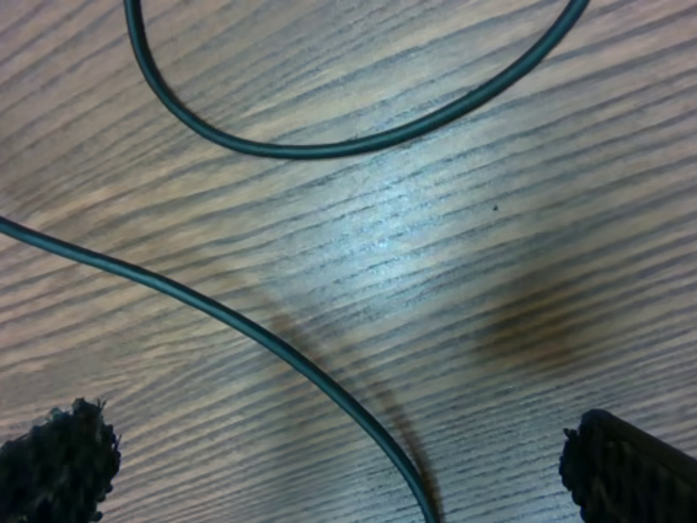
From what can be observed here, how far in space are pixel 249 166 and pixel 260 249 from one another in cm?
2.8

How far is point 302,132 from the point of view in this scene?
0.155 metres

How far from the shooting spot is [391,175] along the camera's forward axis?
0.149 m

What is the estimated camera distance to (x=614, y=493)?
0.083 meters

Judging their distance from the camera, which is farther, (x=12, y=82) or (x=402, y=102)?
(x=12, y=82)

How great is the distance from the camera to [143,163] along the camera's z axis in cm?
16.8

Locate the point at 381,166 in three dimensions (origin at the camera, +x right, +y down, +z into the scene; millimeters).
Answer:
(10, -30, 150)

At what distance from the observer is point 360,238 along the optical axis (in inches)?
5.97

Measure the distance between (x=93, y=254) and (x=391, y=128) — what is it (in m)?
0.098

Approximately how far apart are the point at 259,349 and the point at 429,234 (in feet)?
0.225

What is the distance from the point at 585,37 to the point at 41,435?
0.532 ft

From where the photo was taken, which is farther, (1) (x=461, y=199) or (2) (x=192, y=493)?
(2) (x=192, y=493)

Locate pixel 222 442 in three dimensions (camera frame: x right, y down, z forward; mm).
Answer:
(-44, 63, 164)

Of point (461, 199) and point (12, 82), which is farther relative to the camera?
point (12, 82)

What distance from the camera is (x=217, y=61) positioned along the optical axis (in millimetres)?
161

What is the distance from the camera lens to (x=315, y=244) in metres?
0.155

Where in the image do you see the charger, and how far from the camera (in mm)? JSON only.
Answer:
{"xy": [254, 327], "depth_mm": 139}

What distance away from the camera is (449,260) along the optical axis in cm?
14.6
